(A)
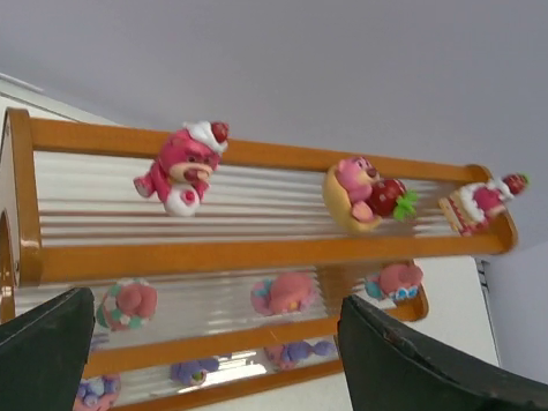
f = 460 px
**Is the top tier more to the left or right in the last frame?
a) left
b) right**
a

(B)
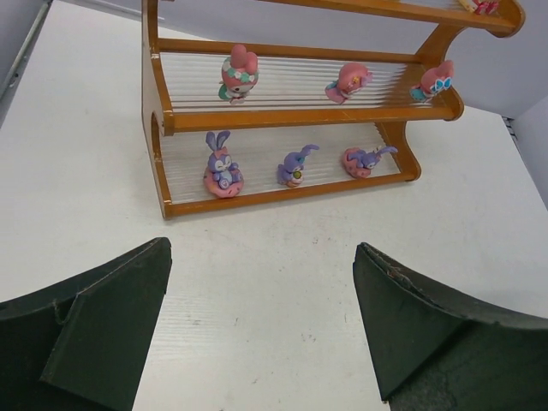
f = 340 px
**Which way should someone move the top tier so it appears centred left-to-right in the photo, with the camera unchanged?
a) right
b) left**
b

